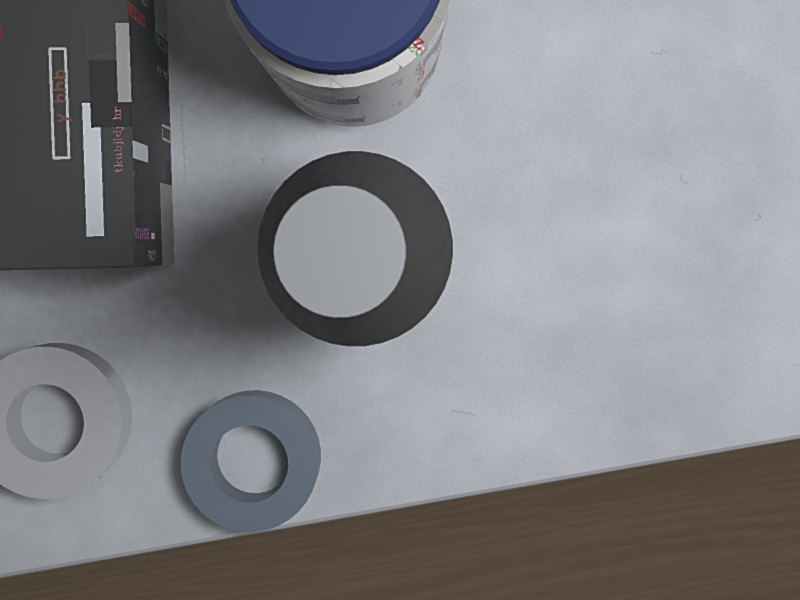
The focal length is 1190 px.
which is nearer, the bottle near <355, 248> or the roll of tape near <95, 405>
the bottle

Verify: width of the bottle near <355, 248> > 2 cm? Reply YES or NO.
YES

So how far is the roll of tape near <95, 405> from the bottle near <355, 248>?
around 25.0 cm

